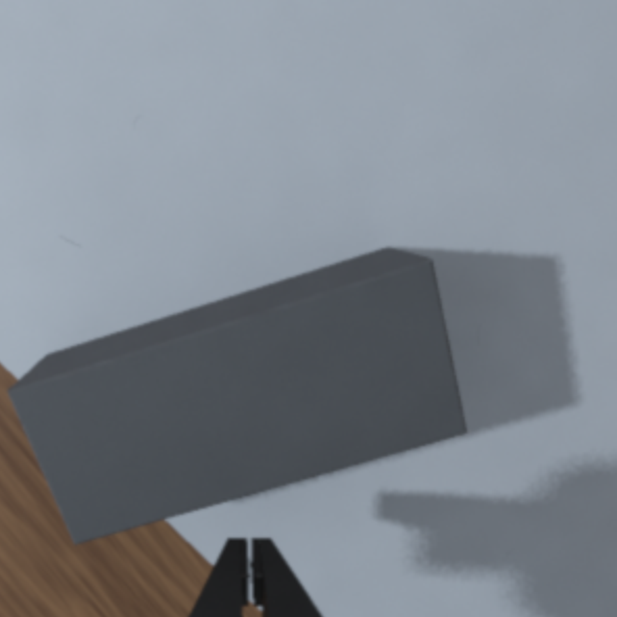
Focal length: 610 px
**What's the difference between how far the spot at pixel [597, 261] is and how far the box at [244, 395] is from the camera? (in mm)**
Just about 47 millimetres.

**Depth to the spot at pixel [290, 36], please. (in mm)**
163 millimetres or so.

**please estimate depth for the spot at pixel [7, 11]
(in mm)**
I'd estimate 151 millimetres.

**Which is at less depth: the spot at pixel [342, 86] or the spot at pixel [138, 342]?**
The spot at pixel [138, 342] is closer.

